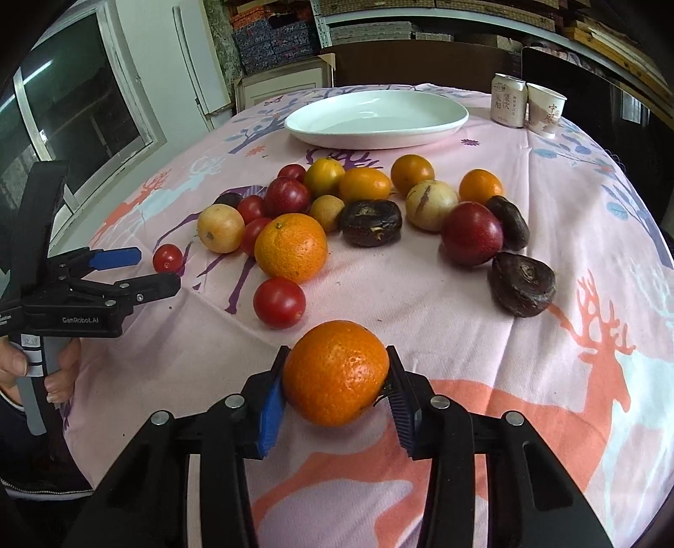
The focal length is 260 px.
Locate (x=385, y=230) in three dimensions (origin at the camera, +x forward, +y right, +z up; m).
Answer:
(0.164, 0.030, 0.037)

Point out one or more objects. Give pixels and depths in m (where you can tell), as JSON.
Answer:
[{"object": "paper cup", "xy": [546, 110]}, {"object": "empty white plate", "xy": [375, 116], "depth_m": 0.340}, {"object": "drink can", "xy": [509, 100], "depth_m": 0.262}, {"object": "tomato", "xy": [279, 302], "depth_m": 0.136}]

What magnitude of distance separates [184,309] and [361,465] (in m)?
0.163

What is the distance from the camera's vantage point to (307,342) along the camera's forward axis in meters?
0.094

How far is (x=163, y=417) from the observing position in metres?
0.061

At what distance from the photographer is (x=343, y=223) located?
0.175m

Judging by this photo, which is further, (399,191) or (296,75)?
(296,75)

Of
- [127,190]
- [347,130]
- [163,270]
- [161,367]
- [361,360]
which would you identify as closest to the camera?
[361,360]

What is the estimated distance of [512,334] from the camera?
0.397 feet

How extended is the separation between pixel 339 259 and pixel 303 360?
10.0 centimetres

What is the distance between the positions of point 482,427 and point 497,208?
13.2 cm

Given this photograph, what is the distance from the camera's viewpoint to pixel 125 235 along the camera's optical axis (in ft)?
0.911

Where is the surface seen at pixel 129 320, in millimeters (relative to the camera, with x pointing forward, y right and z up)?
(180, -192, -30)

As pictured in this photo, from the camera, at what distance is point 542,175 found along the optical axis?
20.3 cm

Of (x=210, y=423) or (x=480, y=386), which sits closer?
(x=210, y=423)

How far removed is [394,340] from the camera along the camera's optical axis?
0.438 ft

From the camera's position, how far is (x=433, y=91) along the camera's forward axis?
1.420 ft

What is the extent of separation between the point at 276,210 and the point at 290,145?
0.187m
